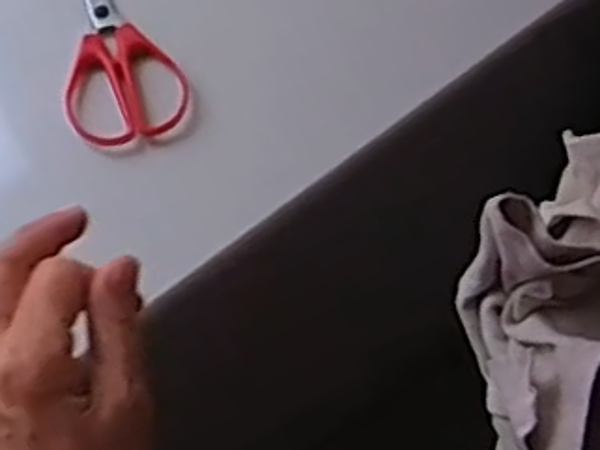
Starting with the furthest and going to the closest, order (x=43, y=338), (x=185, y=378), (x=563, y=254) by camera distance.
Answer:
(x=185, y=378) → (x=563, y=254) → (x=43, y=338)

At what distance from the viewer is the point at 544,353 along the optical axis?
46.3 cm

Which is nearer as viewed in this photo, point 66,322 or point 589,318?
point 66,322

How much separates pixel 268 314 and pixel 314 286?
1.51 inches

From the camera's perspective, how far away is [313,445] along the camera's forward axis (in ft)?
2.19

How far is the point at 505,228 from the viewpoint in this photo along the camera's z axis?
0.45m

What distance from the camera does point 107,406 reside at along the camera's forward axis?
15.12 inches

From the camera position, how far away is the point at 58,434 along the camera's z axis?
374 mm

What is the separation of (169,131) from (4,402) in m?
0.33

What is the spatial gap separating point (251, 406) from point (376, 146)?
0.660 ft

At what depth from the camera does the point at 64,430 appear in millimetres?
375

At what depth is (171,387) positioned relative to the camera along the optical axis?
0.65 metres

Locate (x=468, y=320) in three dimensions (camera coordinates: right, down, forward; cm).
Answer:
(7.9, 4.5, 49.9)

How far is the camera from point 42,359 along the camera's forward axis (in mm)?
373

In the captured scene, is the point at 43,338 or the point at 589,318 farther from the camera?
the point at 589,318

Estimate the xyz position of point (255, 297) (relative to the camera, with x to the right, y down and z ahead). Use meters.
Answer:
(-0.029, 0.047, 0.678)

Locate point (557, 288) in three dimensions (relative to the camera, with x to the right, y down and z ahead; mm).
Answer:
(116, 29, 479)

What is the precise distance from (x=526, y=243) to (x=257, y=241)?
263mm

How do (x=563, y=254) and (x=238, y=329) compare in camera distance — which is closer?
(x=563, y=254)

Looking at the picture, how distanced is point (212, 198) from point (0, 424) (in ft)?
3.46

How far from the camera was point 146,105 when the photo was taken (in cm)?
69.8

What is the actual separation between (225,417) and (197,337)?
0.173 ft

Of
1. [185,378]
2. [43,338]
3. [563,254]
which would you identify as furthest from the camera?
[185,378]
